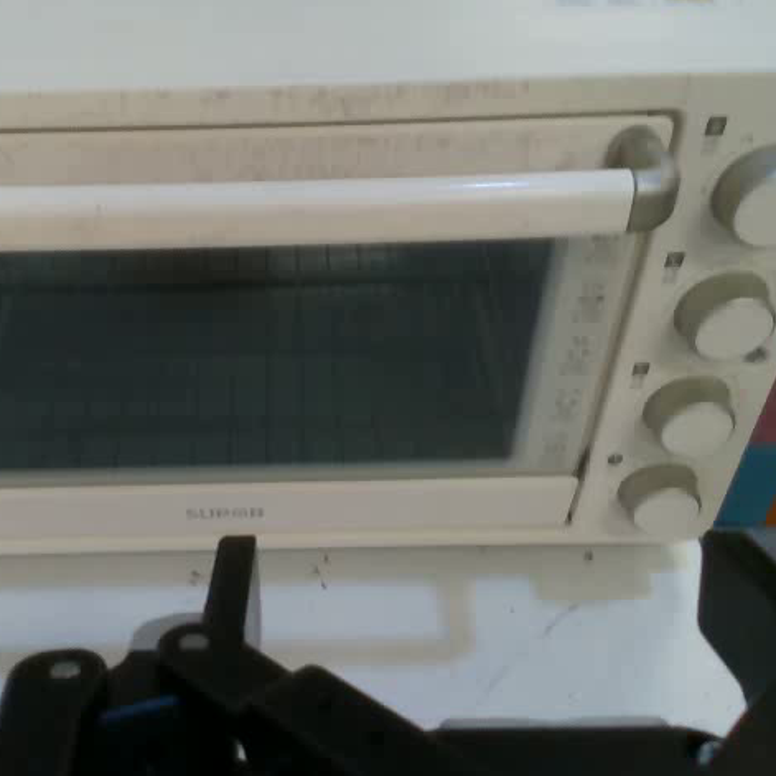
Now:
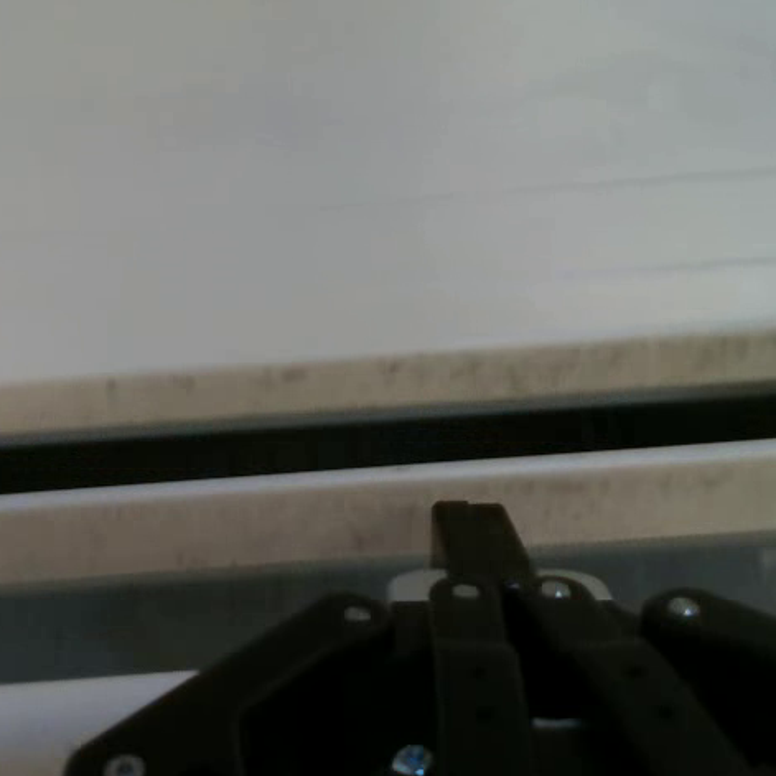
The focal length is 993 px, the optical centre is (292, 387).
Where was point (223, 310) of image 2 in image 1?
[185, 70]
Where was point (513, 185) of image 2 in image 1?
[360, 21]
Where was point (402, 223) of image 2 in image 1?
[293, 36]
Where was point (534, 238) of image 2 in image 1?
[364, 44]
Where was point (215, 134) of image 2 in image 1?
out of view
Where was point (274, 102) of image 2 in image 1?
out of view
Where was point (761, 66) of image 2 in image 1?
out of view
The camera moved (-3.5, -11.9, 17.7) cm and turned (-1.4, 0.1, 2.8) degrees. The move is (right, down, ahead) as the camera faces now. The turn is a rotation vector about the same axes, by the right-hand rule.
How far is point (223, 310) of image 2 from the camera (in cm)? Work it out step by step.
In image 1: (185, 70)
Lens distortion: small
With the camera's turn undone = (185, 70) rotated by (1.4, -0.1, -2.8) degrees = (166, 49)
Disparity in y = 49 - 310 = -261 px
Pixels from centre = 49 - 387 = -338 px
Depth = (focal length * move down - pixels from centre * move ahead) / disparity = (993 * (-11.9) - (-338) * 17.7) / (-261) = (-11816.7 - (-5982.6)) / (-261) = -5834.1 / (-261) = 22.4 cm
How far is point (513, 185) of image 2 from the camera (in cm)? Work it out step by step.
In image 1: (360, 21)
Lens distortion: small
With the camera's turn undone = (360, 21) rotated by (1.4, -0.1, -2.8) degrees = (340, -10)
Disparity in y = -10 - 185 = -195 px
Pixels from centre = -10 - 387 = -397 px
Depth = (focal length * move down - pixels from centre * move ahead) / disparity = (993 * (-11.9) - (-397) * 17.7) / (-195) = (-11816.7 - (-7026.9)) / (-195) = -4789.8 / (-195) = 24.6 cm
